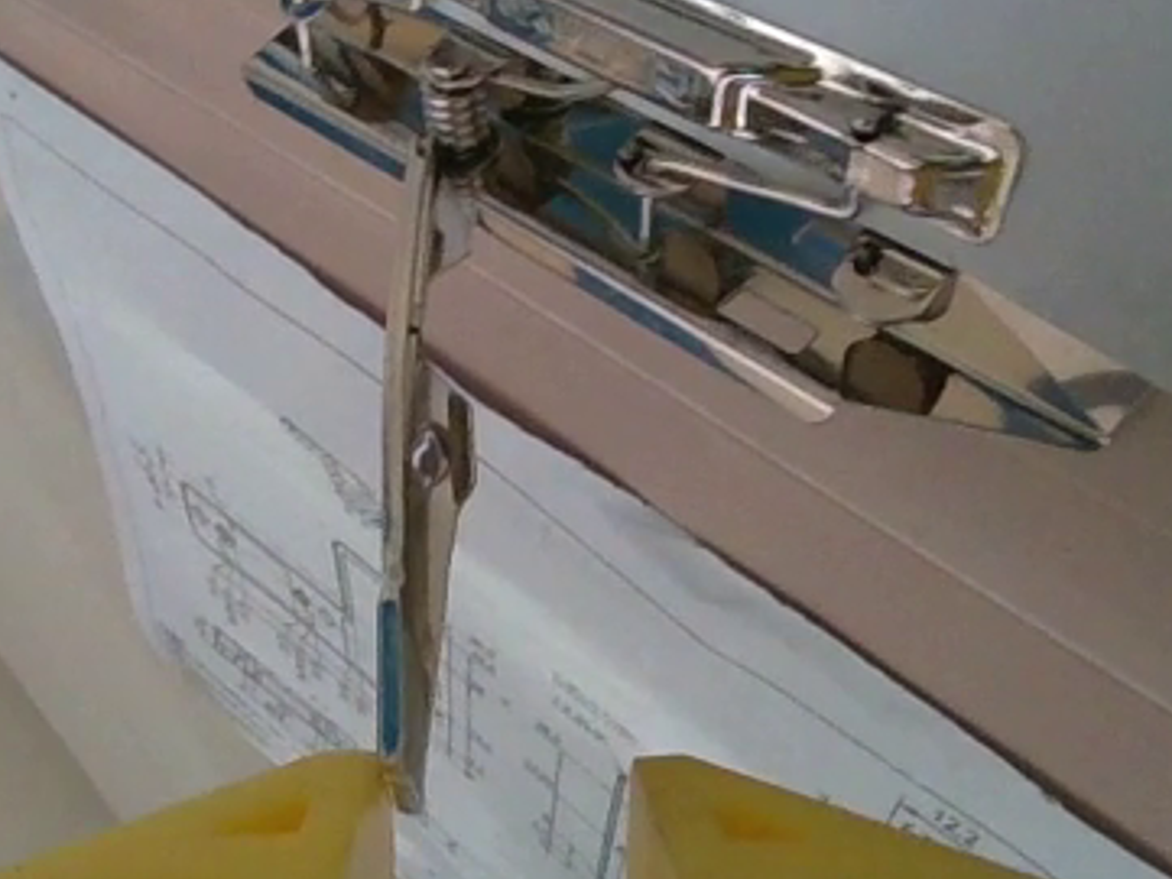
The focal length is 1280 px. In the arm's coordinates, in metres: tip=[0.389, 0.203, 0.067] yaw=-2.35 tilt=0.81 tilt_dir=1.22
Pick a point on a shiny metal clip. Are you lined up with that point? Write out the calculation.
Shiny metal clip: at (663, 176)
Spot straight below the gripper: (881, 446)
Error right in the image ~ -0.027 m
Error up in the image ~ 0.019 m
Image right, in the arm's axes = (cos(yaw), sin(yaw)) = (cos(-2.35), sin(-2.35)) = (-0.703, -0.711)
Image up, in the arm's axes = (-sin(yaw), cos(yaw)) = (0.711, -0.703)
Move = error right * image right + error up * image up = -0.027 * (-0.703, -0.711) + 0.019 * (0.711, -0.703) = (0.032, 0.006) m
Target = tip + move = (0.389, 0.203) + (0.032, 0.006) = (0.421, 0.209) m
Distance to move = sqrt(0.032**2 + 0.006**2) = 0.033 m
Lined up (within 0.02 m)? 0.033 >= 0.02, so no
